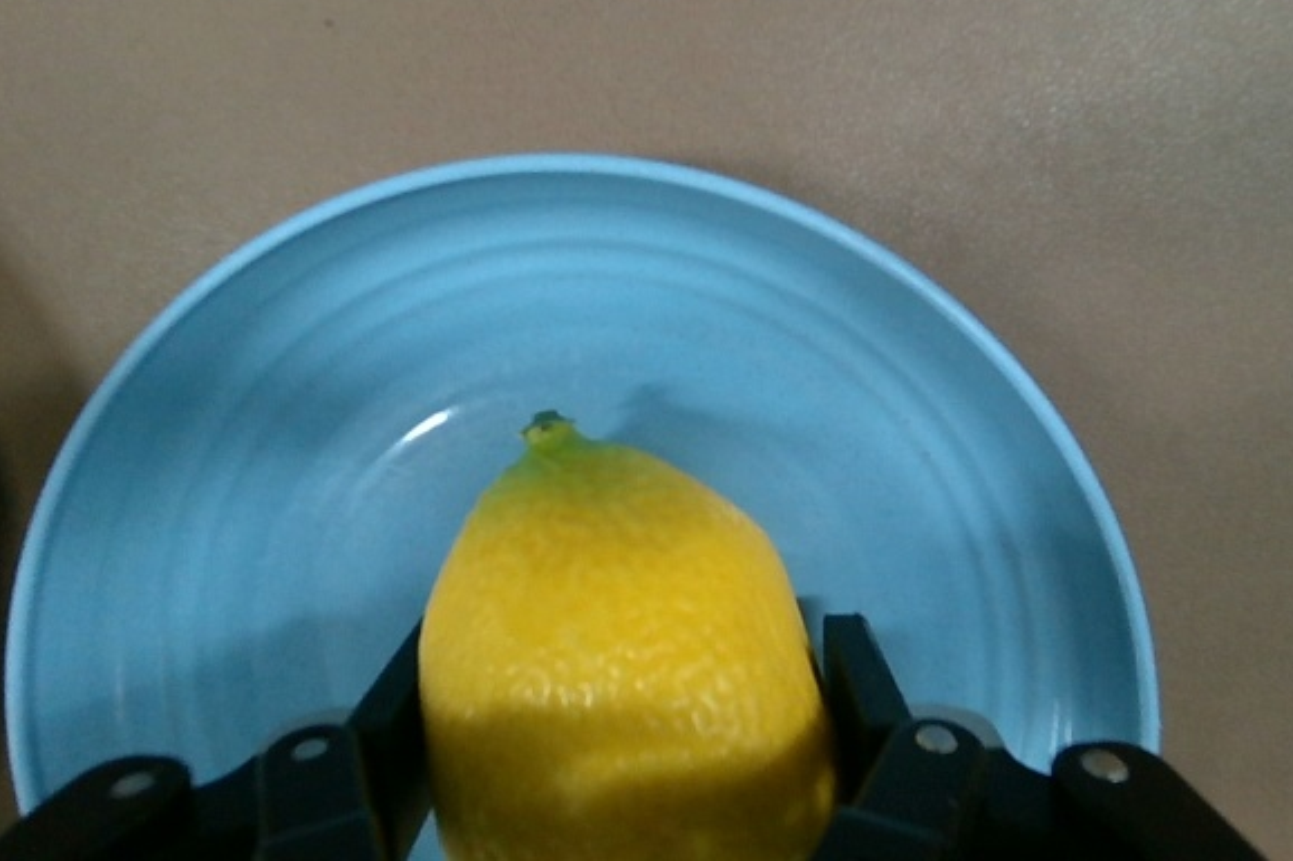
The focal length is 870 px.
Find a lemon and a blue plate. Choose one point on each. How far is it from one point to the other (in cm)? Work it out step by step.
Lemon: at (620, 698), depth ≈ 10.6 cm
Blue plate: at (262, 486), depth ≈ 15.9 cm
Difference in the image plane ≈ 7.3 cm
Depth difference = 15.9 - 10.6 = 5.3 cm
Straight-line distance = √(difference in the image plane² + depth difference²) = √(7.3² + 5.3²) = 9.0 cm
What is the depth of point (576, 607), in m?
0.11
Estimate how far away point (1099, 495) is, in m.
0.14
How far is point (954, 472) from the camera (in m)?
0.15
